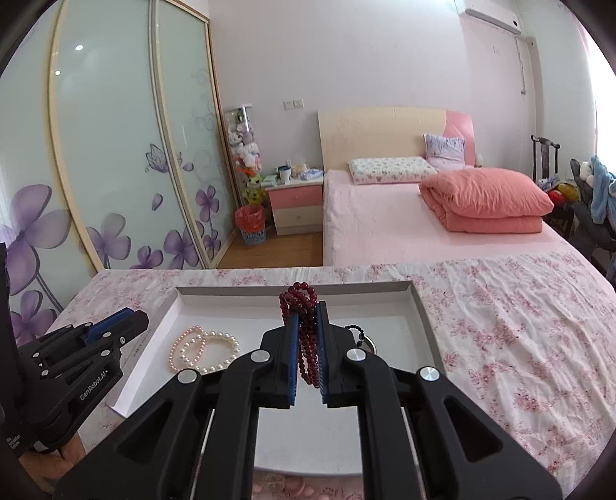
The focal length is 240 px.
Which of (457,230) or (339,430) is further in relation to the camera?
(457,230)

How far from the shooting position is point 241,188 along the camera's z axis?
6.915ft

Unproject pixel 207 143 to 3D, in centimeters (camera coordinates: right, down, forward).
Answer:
(-81.3, -86.2, 167.2)

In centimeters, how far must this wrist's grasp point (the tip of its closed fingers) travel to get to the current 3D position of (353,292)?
15.9

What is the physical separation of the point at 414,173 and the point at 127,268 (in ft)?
6.11

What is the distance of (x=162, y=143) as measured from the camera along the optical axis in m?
1.16

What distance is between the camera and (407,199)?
1.32 meters

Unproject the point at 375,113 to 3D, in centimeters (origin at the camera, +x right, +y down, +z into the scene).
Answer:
(58.1, -116.0, 172.2)

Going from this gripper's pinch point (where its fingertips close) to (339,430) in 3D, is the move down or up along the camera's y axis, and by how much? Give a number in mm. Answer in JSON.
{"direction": "down", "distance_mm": 117}

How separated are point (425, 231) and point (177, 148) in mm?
1544

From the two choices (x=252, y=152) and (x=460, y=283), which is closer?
(x=460, y=283)

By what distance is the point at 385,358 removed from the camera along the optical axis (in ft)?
0.70

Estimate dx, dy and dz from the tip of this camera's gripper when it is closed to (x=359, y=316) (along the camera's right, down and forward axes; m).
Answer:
(0.059, 0.042, 0.138)

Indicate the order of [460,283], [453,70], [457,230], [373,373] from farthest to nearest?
[453,70], [457,230], [460,283], [373,373]

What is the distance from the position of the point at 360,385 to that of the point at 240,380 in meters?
0.04

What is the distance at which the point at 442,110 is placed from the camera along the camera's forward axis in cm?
161.3

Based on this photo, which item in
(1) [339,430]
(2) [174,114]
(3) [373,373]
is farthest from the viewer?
(2) [174,114]

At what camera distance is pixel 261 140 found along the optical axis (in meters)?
1.97

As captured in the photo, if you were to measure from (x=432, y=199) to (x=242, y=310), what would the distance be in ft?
4.13

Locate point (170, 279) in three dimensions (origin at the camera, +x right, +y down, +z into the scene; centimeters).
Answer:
(-25.6, 5.5, 39.1)

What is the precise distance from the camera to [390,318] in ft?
0.85

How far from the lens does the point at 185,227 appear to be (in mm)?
1448

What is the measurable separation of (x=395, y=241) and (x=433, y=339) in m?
0.83

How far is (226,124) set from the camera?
71.43 inches

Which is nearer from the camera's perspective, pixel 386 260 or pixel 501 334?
pixel 501 334

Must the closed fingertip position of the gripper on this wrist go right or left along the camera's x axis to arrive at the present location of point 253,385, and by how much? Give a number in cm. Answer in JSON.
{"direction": "left", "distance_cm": 1.7}

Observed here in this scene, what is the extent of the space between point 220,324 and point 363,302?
0.18 m
